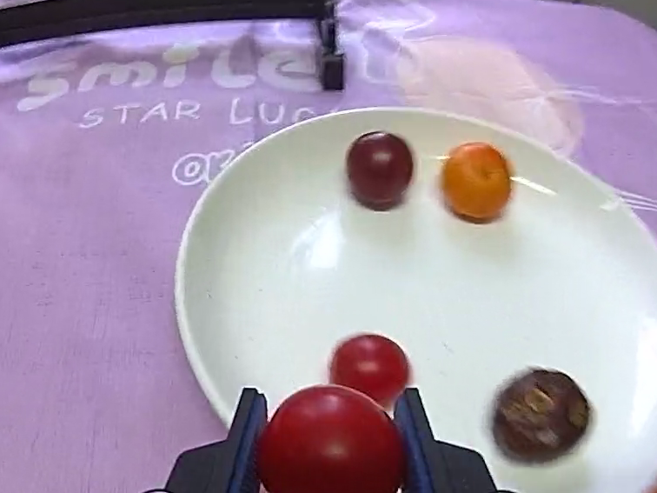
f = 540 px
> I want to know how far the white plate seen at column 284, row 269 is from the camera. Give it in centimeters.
26.3 cm
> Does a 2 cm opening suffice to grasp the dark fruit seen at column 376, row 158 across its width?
nope
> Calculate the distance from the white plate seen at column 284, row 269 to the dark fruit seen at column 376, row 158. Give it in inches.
3.0 in
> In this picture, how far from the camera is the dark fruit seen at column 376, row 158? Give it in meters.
0.279 m
